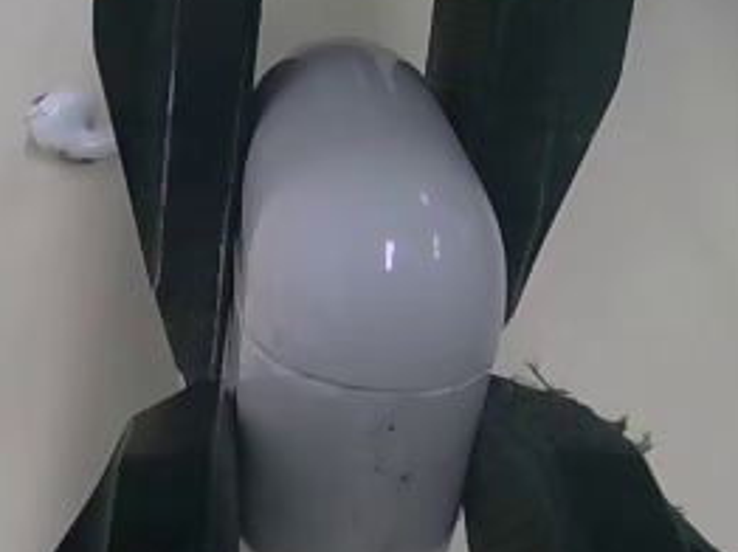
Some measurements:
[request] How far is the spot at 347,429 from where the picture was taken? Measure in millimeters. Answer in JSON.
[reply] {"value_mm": 82}
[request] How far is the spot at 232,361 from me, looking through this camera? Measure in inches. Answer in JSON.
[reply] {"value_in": 3.7}
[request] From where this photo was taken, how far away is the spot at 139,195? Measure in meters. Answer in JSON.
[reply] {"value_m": 0.100}
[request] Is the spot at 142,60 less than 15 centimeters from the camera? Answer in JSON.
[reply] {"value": true}
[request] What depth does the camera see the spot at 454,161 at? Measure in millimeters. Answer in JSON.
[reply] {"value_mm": 89}
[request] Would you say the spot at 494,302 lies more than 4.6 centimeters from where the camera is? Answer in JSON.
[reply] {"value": true}
